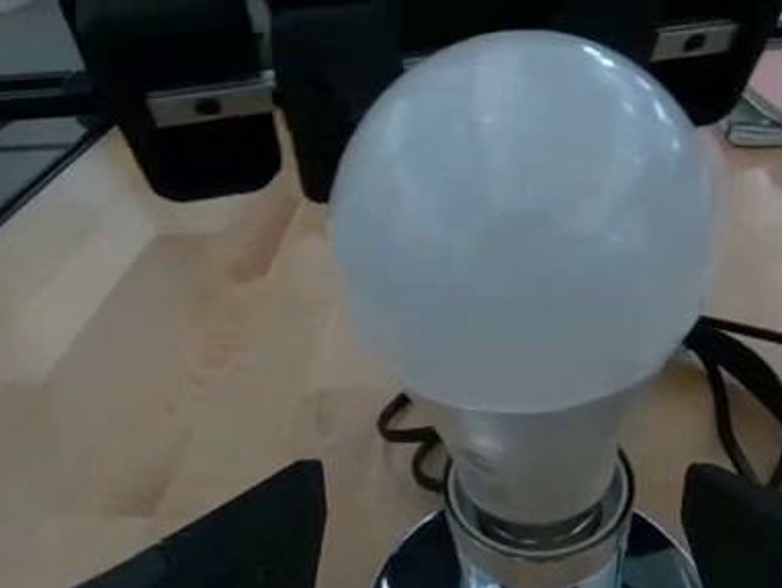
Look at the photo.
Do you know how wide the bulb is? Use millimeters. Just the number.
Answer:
50
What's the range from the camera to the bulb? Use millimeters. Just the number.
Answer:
76
